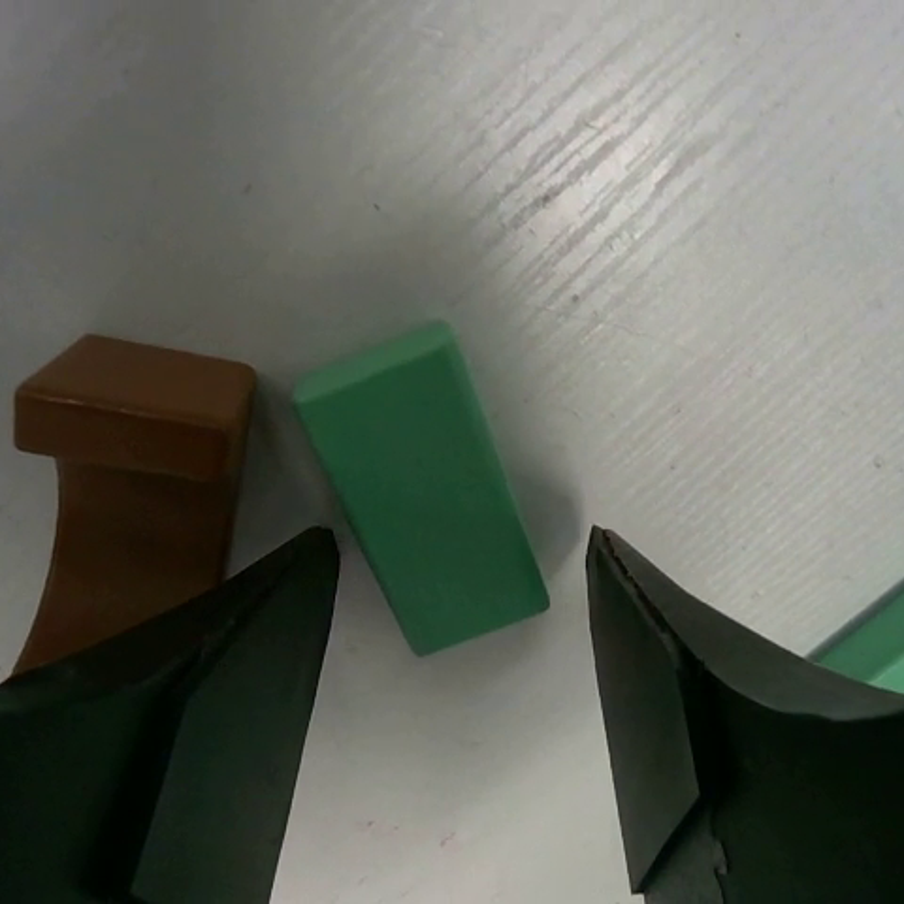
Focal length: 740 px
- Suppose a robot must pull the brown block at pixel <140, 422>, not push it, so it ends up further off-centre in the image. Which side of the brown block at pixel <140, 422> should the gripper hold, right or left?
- left
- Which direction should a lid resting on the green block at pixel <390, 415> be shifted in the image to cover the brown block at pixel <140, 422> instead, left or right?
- left
